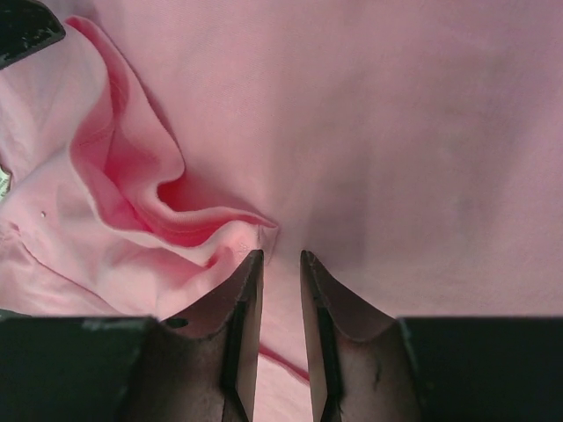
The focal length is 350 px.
Were the white care label located at (4,176) dragged directly toward the gripper, would it drift right or left in this view?
right
Should a stitched panorama frame go on the left or right edge to reveal more space on the side of the gripper opposite the white care label located at (4,176)?
right
